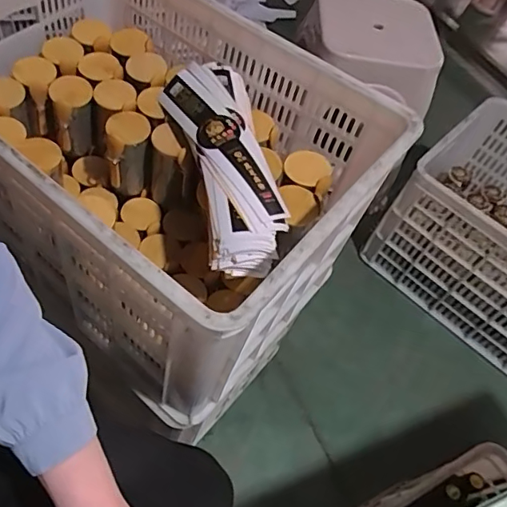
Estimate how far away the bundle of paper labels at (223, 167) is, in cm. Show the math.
Endpoints: (194, 63), (261, 277)
Real size ≈ 31.2 cm
Size in the image = √((261 - 194)² + (277 - 63)²) = 224 px
Focal length ≈ 510 px
Depth = focal length × real size / size in the image = 510 × 31.2 / 224 = 71.0 cm
